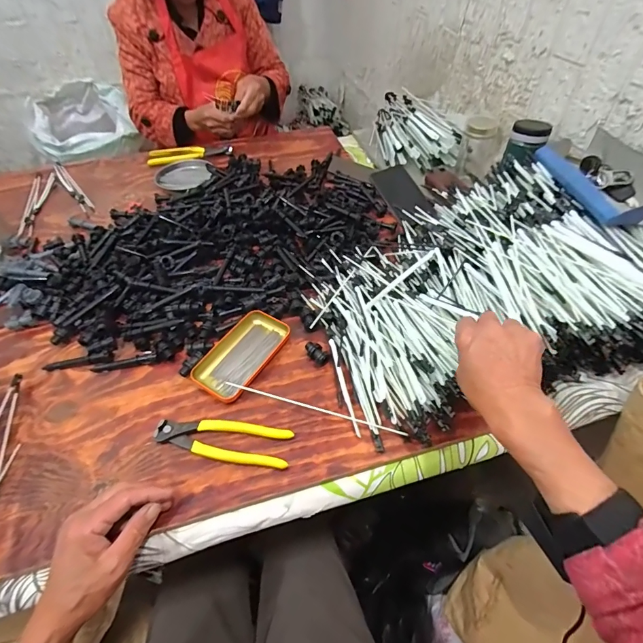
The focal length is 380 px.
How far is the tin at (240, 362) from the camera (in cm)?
54.0
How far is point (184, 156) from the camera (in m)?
0.934
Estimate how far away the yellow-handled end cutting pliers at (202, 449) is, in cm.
46.2
